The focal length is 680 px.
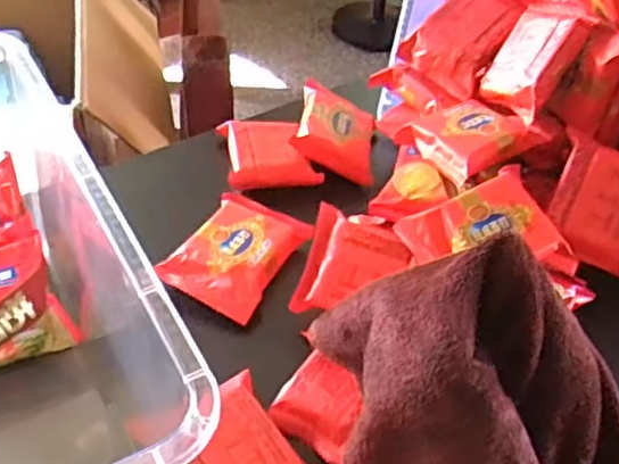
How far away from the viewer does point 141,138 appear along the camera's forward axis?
0.744 m

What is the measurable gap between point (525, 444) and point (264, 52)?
241.8 cm

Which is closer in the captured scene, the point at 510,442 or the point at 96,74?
the point at 510,442

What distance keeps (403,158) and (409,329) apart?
24.9 centimetres

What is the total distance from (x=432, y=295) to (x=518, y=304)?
3.2 cm

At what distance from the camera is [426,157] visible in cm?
47.3

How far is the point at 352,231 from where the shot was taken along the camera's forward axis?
43.8cm

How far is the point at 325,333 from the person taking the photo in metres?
0.317

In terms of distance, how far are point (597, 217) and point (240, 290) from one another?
9.54 inches

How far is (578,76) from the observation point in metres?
0.477

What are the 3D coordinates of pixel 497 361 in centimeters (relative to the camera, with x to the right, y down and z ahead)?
(7.1, 4.9, 25.5)

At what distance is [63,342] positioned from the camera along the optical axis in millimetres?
418

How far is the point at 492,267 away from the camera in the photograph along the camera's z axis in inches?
9.66

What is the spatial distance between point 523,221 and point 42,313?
29.2 centimetres

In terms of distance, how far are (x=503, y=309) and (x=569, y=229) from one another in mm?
230

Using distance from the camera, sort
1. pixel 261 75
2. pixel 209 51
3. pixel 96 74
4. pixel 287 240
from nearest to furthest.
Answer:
pixel 287 240, pixel 209 51, pixel 96 74, pixel 261 75

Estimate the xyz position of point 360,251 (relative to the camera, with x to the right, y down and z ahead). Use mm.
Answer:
(32, 13, 429)

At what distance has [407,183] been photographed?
45.7cm

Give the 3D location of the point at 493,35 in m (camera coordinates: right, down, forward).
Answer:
(0.143, -0.152, 0.521)

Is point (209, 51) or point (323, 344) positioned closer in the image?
point (323, 344)

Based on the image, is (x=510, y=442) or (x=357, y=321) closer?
(x=510, y=442)

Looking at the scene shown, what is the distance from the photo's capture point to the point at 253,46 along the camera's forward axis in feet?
8.452

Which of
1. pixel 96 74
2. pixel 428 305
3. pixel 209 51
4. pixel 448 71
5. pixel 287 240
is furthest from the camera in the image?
pixel 96 74
